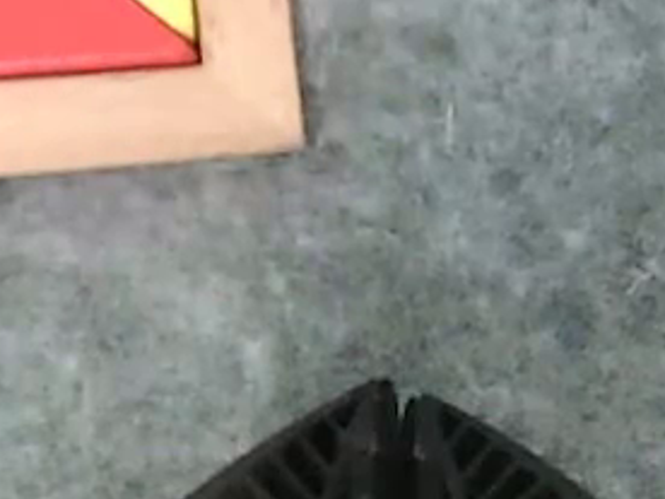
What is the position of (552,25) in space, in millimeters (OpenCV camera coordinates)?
(27, -27, 129)

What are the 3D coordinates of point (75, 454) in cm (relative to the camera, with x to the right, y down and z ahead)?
(-2.9, 2.4, 13.2)

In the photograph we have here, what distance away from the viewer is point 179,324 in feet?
0.43

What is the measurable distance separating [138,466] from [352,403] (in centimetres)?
2.8

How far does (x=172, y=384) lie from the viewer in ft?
0.43

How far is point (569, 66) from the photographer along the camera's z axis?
12.9cm

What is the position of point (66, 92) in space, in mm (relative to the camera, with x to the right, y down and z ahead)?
(-28, -17, 121)

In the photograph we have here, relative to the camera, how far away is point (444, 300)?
0.13m

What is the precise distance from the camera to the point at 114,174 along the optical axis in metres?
0.13

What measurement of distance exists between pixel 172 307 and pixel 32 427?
0.068ft

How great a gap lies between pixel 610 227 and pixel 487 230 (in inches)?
0.61

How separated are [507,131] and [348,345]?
0.03 meters

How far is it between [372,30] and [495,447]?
5.1 cm

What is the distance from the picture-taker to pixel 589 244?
13.1cm

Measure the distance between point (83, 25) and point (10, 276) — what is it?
30 mm

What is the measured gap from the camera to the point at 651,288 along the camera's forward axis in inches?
5.18

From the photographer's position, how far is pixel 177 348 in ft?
0.43

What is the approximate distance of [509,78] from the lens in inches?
5.10
